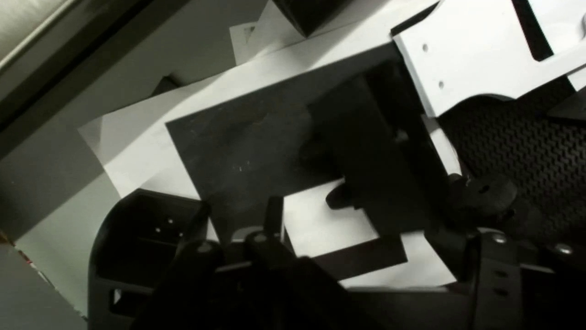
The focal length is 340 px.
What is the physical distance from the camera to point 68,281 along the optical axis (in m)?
0.225

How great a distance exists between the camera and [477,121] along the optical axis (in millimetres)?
175

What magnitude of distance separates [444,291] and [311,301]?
0.041m

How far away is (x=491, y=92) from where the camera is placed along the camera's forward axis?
0.161 m

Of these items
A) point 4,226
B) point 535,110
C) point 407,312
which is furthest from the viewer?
point 4,226

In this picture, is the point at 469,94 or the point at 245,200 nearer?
the point at 469,94

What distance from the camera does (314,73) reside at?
0.178 m

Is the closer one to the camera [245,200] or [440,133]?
[440,133]

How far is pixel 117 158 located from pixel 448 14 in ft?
0.626

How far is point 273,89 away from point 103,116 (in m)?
0.097

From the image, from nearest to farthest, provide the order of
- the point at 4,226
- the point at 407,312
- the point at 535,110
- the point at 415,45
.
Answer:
the point at 407,312, the point at 415,45, the point at 535,110, the point at 4,226

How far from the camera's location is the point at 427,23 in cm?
15.2

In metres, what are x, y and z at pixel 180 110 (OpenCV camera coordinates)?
(-0.064, -0.031, 0.187)

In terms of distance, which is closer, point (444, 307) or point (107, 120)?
point (444, 307)

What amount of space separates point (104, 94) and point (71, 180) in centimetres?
5.9

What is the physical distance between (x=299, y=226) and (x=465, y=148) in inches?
4.00

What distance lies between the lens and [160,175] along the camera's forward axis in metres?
0.198

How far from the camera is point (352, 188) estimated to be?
0.186 metres

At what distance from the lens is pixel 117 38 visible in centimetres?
18.0

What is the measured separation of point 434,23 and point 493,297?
120 mm

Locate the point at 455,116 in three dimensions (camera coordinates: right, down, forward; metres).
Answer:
(0.084, -0.026, 0.175)

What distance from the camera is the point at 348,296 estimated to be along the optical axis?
85 millimetres

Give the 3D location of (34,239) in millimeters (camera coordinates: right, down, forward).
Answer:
(-168, 47, 217)
